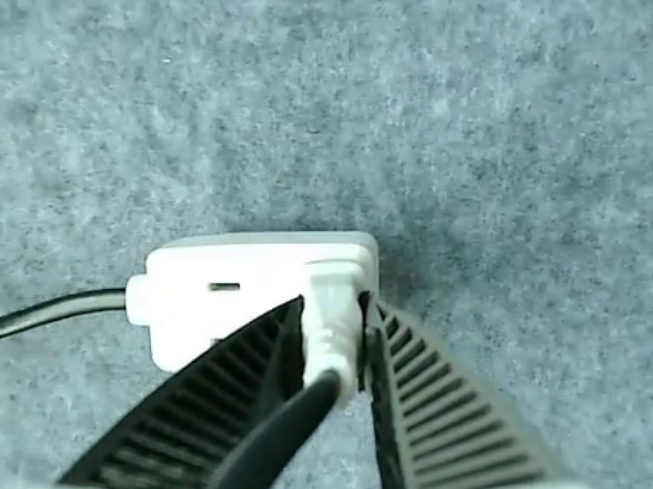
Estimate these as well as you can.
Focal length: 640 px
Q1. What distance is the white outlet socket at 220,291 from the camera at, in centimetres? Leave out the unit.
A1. 14.9

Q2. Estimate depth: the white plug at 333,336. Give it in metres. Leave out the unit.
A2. 0.118

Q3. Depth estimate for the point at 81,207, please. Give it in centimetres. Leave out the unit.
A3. 16.3

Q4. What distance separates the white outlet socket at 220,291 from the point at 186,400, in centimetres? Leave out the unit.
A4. 5.2

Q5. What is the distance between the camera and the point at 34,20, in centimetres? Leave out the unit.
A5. 14.5

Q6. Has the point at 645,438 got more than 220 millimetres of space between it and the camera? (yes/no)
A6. no

